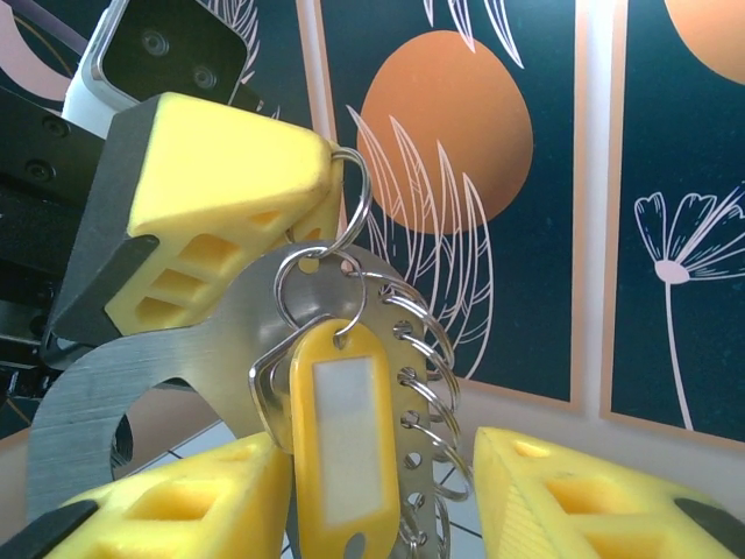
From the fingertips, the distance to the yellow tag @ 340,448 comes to 1.3 centimeters.
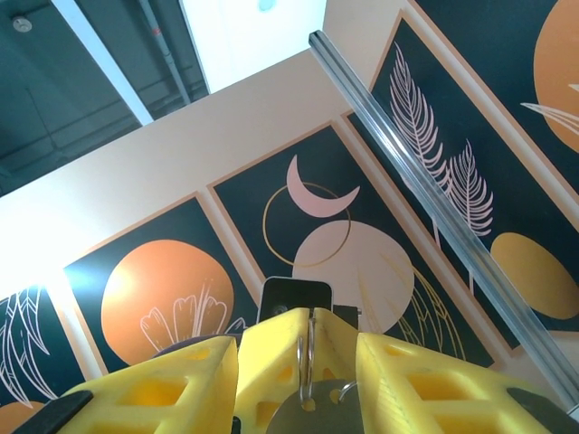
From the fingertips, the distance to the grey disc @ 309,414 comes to 2.2 centimeters.
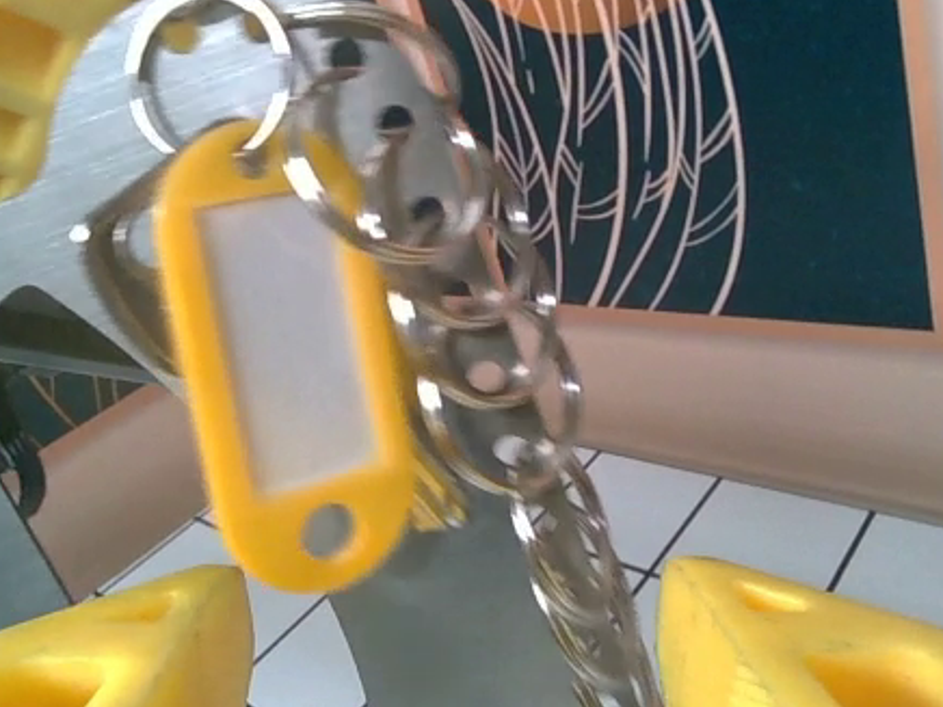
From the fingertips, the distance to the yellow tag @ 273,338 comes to 3.6 centimeters.
